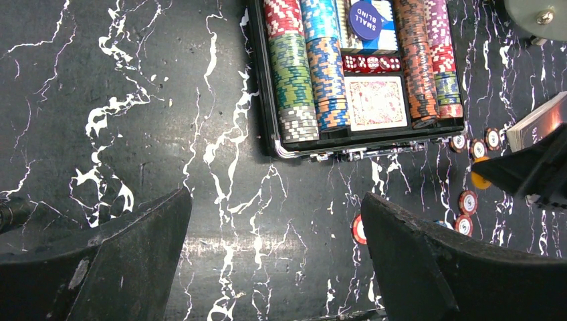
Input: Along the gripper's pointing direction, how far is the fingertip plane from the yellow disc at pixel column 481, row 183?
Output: 16.6 cm.
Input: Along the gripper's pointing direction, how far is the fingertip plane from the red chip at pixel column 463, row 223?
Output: 13.3 cm.
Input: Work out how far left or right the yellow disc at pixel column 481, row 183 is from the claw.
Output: 30.2 cm right or so.
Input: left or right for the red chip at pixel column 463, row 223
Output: Easy: right.
